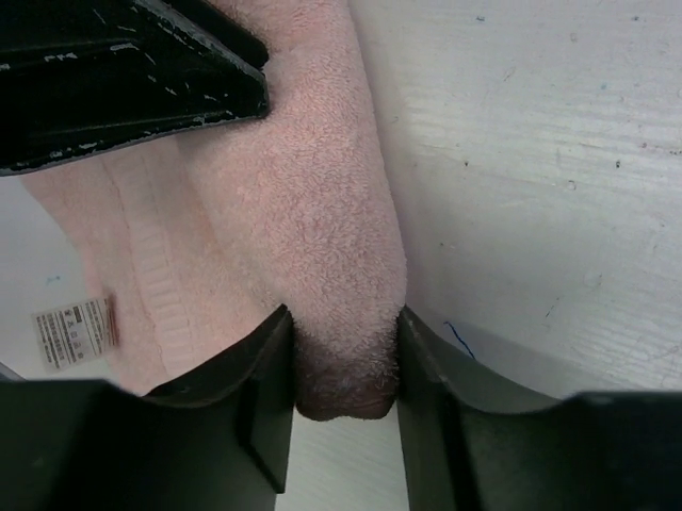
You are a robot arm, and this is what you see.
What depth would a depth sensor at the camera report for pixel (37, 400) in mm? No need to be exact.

33mm

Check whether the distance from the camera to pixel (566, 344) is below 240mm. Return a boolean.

True

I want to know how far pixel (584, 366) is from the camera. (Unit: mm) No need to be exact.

137mm

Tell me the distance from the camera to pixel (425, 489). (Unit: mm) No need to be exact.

85mm

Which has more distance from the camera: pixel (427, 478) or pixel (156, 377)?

Pixel (156, 377)

